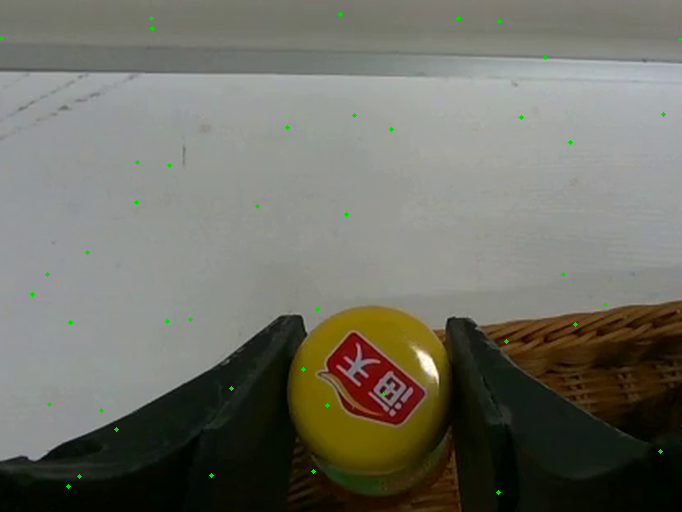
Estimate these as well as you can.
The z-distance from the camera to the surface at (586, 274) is 0.37 m.
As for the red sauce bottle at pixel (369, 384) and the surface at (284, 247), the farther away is the surface at (284, 247).
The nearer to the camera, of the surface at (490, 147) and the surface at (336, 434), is the surface at (336, 434).
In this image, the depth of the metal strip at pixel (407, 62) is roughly 0.45 m.
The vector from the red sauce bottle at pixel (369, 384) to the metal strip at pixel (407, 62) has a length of 0.37 m.
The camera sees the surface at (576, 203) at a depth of 0.39 m.
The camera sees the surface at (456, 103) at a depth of 0.43 m.
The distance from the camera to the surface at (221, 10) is 0.44 m.
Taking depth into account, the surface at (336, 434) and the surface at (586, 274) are 0.30 m apart.
